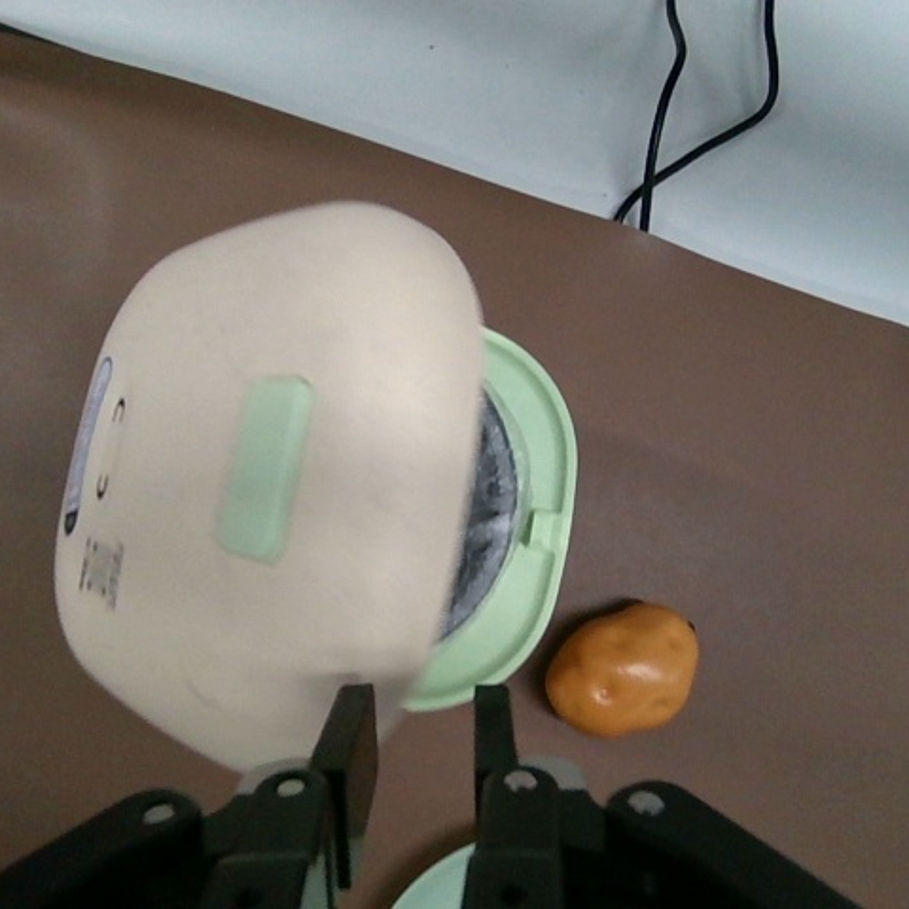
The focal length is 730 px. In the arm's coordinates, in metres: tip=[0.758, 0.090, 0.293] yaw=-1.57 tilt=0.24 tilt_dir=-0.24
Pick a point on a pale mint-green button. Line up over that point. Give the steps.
Pale mint-green button: at (254, 519)
Going straight down, the gripper lands at: (430, 700)
Offset right in the image: about -0.038 m
Offset up in the image: about 0.040 m
Image right, in the arm's axes = (cos(yaw), sin(yaw)) = (cos(-1.57), sin(-1.57)) = (0.001, -1.000)
Image up, in the arm's axes = (-sin(yaw), cos(yaw)) = (1.000, 0.001)
Move = offset right * image right + offset up * image up = -0.038 * (0.001, -1.000) + 0.040 * (1.000, 0.001) = (0.040, 0.038) m
New position = tip + move = (0.758, 0.090) + (0.040, 0.038) = (0.798, 0.128) m
Distance to move = sqrt(0.040^2 + 0.038^2) = 0.055 m
Lined up already (within 0.02 m)? 0.055 >= 0.02, so no
